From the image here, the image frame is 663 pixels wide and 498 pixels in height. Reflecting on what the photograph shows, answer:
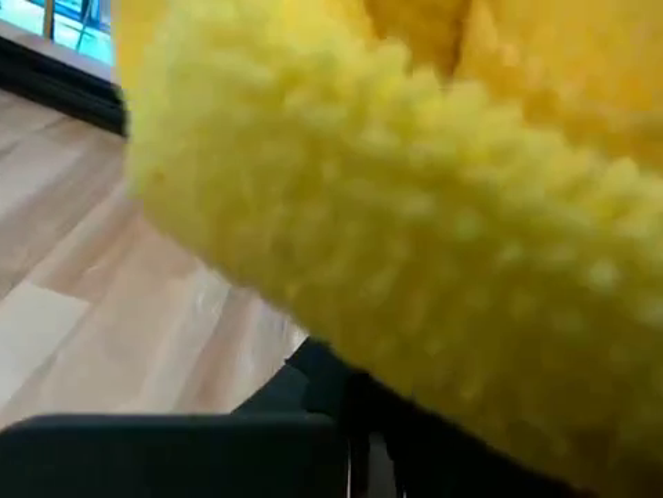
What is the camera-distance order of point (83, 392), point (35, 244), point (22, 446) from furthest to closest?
point (35, 244), point (83, 392), point (22, 446)

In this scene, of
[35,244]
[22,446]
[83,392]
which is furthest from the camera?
[35,244]

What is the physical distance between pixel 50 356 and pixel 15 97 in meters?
0.293

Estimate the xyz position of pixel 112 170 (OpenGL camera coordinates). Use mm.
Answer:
(-185, 66, -374)

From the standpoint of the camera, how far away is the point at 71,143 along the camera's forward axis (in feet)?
1.247

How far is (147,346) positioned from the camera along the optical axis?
26.1 centimetres

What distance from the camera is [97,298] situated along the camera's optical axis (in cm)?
26.9

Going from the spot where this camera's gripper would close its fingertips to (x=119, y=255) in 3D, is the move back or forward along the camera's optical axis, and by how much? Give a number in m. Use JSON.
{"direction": "forward", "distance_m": 0.194}

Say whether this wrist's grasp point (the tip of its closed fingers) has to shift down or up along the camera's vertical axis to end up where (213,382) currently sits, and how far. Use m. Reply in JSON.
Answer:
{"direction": "down", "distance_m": 0.058}

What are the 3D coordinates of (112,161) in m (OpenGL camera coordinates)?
(-0.190, 0.076, -0.385)

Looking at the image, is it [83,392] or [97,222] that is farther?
[97,222]

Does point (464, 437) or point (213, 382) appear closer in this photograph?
point (464, 437)

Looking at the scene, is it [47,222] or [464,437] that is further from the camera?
[47,222]

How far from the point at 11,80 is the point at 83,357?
0.305 m

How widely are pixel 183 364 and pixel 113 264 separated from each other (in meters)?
0.088

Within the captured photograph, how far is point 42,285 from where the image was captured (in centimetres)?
25.9

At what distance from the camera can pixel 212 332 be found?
28.8 cm

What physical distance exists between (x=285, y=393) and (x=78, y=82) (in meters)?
0.477

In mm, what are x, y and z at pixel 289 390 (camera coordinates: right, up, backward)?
(-6, -20, -64)

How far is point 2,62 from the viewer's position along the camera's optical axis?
0.402 meters

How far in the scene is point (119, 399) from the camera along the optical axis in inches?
9.04

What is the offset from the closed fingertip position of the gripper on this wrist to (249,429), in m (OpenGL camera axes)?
(-0.015, 0.006, 0.074)

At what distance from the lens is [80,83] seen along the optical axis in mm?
432

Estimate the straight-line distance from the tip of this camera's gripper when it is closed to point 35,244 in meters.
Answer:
0.262

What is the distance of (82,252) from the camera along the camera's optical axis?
290mm

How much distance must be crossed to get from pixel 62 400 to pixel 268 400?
0.675ft

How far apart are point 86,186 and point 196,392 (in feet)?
0.645
